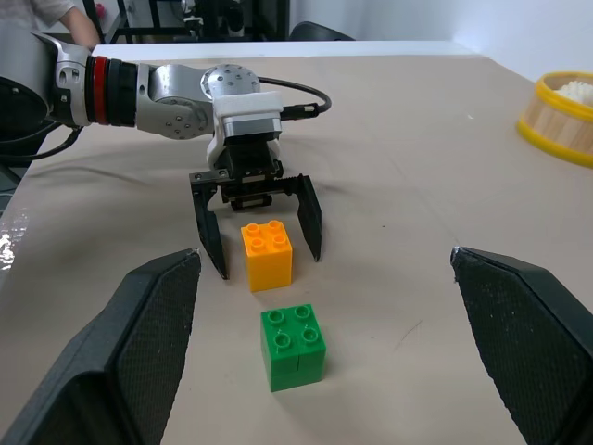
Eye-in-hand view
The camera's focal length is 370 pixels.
1. How long would a straight line from the yellow-orange cube @ (266, 252) to the point at (345, 147) be? [m] Leave out the unit.
0.239
2. what depth is the point at (74, 158) at
[m] Leave out the unit.
0.400
3. Between the point at (127, 100) and the point at (64, 158), which is nearer the lens?
point at (127, 100)
4. Looking at this photo, is the green cube @ (292, 345) or the yellow-orange cube @ (266, 252) farther from where the picture was taken?
yellow-orange cube
5. Distance from camera to the point at (345, 147): does it exceed 0.9 meters?
no
6. So is the point at (438, 222) further from the camera than 0.6 meters, would you say?
no
